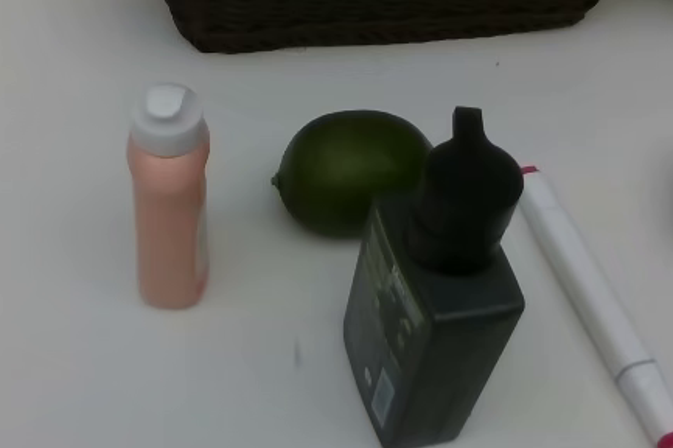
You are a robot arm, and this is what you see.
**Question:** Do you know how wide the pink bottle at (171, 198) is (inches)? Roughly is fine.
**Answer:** 1 inch

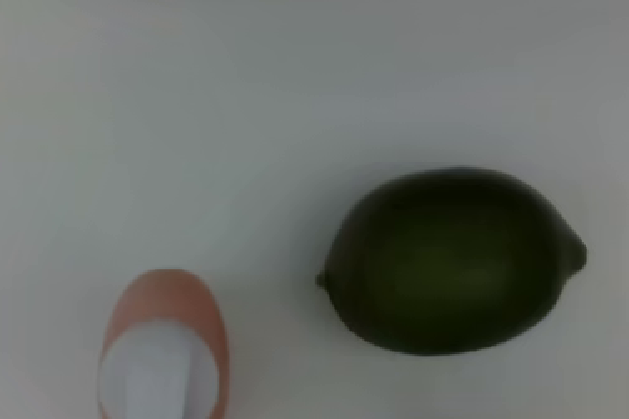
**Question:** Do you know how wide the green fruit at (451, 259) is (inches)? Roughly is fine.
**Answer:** 3 inches

